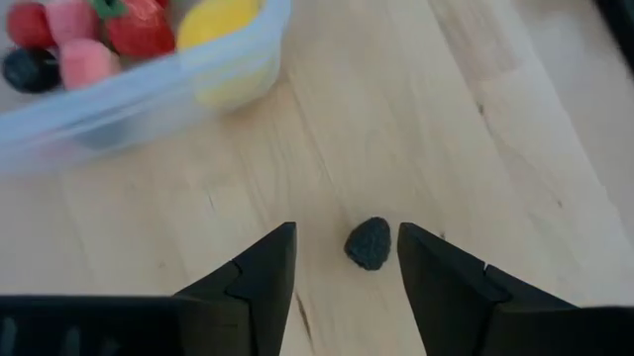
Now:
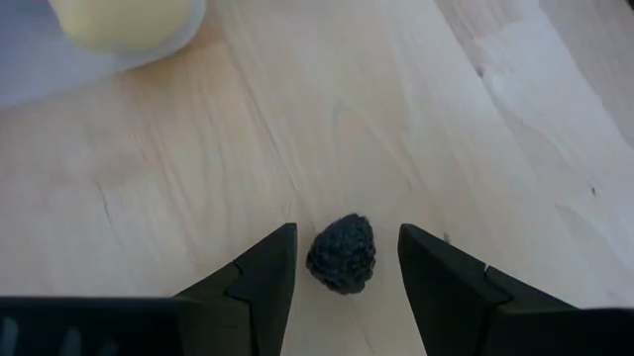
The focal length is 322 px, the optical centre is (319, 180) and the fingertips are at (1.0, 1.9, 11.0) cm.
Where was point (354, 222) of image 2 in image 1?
[376, 223]
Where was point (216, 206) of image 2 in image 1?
[282, 205]
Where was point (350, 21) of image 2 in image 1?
[381, 68]
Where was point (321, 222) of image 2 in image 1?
[355, 221]
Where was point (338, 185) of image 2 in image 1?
[368, 194]
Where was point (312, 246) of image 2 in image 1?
[348, 238]
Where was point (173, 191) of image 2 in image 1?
[254, 192]
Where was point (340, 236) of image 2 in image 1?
[368, 232]
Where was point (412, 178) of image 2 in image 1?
[422, 189]
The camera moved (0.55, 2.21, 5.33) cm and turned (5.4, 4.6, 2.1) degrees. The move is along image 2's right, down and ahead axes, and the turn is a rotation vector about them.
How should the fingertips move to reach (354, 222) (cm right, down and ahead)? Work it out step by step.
Same point in image 1: (376, 223)
Lens distortion: small
With the camera's turn undone = (376, 223) rotated by (-5.4, -4.6, -2.1) degrees = (352, 252)
Parallax in y = 252 − 222 = 30 px
Pixels from centre = 252 − 180 = 72 px
Depth = (focal length × move down − pixels from centre × move ahead) / parallax = (322 × 2.21 − 72 × 5.33) / 30 = (711.62 − 383.76) / 30 = 327.86 / 30 = 10.9 cm
Right of the camera = (x − centre x) × depth / focal length = (354 − 319) × 10.9 / 322 = 1.2 cm
Down from the camera = (y − centre y) × depth / focal length = (222 − 180) × 10.9 / 322 = 1.4 cm
Offset = (right, down, depth) − fingertips = (1.2, 1.4, 10.9) − (1.0, 1.9, 11.0) = (0.2, -0.5, -0.1) cm
Is that point where the fingertips would close? yes
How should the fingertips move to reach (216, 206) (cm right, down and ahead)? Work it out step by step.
Same point in image 1: (282, 205)
Lens distortion: small
With the camera's turn undone = (282, 205) rotated by (-5.4, -4.6, -2.1) degrees = (256, 238)
Parallax in x = 256 − 216 = 40 px
Pixels from centre = 256 − 319 = -63 px
Depth = (focal length × move right − pixels from centre × move ahead) / parallax = (322 × 0.55 − (-63) × 5.33) / 40 = (177.1 − (-335.79)) / 40 = 512.89 / 40 = 12.8 cm
Right of the camera = (x − centre x) × depth / focal length = (216 − 319) × 12.8 / 322 = -4.1 cm
Down from the camera = (y − centre y) × depth / focal length = (206 − 180) × 12.8 / 322 = 1.0 cm
Offset = (right, down, depth) − fingertips = (-4.1, 1.0, 12.8) − (1.0, 1.9, 11.0) = (-5.1, -0.9, 1.8) cm
Is that point where the fingertips would close? no
